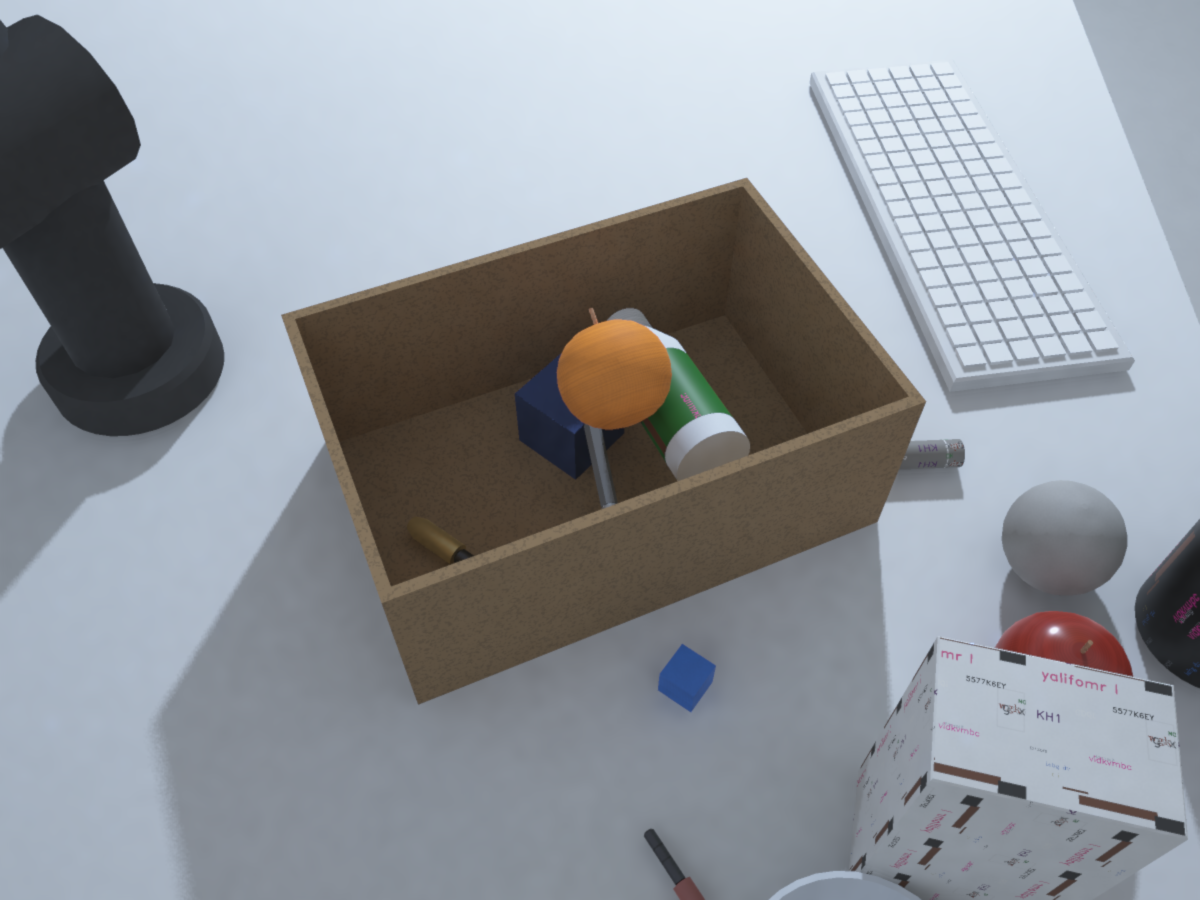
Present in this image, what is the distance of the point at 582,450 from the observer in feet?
2.117

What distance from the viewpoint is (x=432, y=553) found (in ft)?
2.068

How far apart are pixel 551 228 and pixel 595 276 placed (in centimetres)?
16.2

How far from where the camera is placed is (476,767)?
55.5 centimetres

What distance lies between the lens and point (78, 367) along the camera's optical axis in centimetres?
67.5

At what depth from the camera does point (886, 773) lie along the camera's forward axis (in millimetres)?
475

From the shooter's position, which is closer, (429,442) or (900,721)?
(900,721)

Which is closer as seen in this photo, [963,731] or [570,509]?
[963,731]

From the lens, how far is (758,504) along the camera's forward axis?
1.841 ft

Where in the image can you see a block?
(686,677)

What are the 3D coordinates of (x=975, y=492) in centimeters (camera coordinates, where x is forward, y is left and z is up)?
(66.0, -24.0, -2.7)

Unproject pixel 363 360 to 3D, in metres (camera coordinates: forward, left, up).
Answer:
(0.633, 0.145, 0.055)

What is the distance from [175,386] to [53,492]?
0.331ft

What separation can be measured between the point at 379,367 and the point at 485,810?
10.70 inches

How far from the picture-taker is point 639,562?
1.822 feet

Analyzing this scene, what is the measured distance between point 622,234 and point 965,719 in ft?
1.188

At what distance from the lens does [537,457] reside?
0.673m

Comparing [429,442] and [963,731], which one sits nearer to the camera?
[963,731]

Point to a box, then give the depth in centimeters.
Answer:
[1019, 779], 38.8 centimeters
